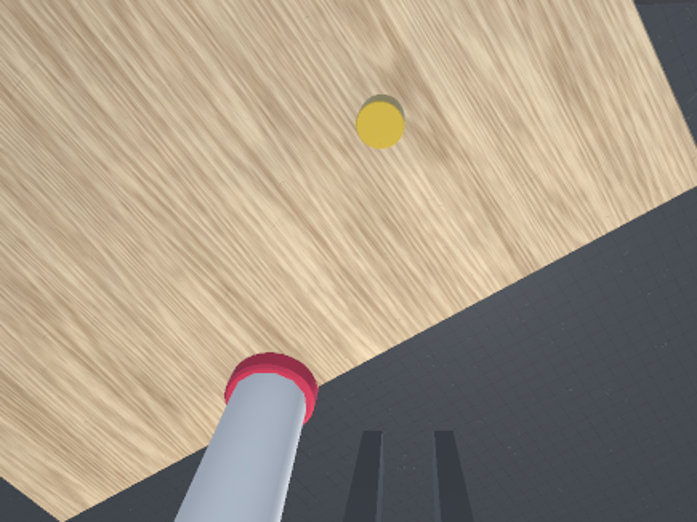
Q: how far are the fingertips from the cylinder?
=> roughly 10.3 inches
By how much should the gripper move forward to bring its tips level with the point at column 454, row 79?
=> Approx. 11.6 inches.
Between the point at column 523, row 58 and the point at column 276, row 340, which lies closer to the gripper fingers?
=> The point at column 523, row 58 is closer.
For the fingers to point straight at the point at column 454, row 79, how much horizontal and vertical travel is needed?
=> 1.5 inches right and 2.0 inches up in the gripper frame.
